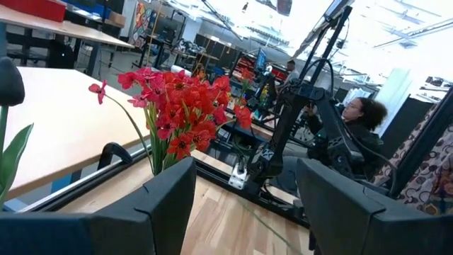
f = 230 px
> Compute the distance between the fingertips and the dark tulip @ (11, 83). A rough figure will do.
0.24 m
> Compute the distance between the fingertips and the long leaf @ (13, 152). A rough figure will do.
0.25 m
